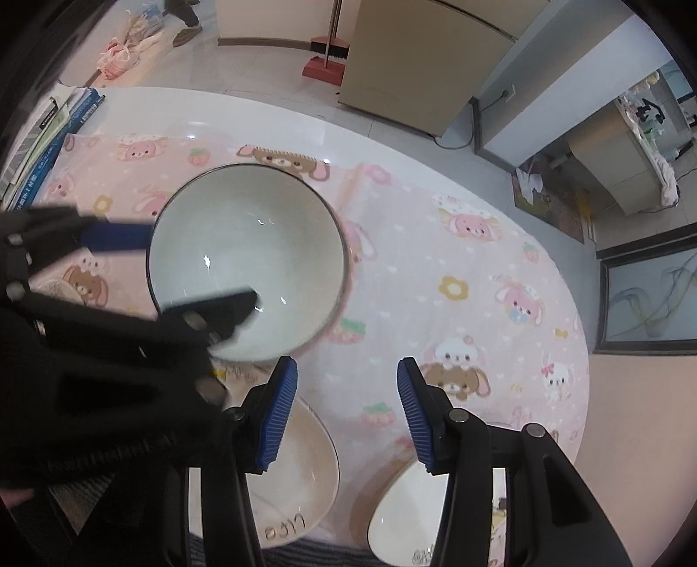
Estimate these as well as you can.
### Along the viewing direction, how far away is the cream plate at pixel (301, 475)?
roughly 195 mm

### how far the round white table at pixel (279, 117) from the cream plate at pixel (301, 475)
roughly 362 mm

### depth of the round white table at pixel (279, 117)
roughly 244 mm

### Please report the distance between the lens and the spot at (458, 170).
roughly 1134 mm

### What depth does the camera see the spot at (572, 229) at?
roughly 1274 mm

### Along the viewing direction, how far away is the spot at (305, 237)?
roughly 157 mm

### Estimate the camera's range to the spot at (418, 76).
roughly 761 mm

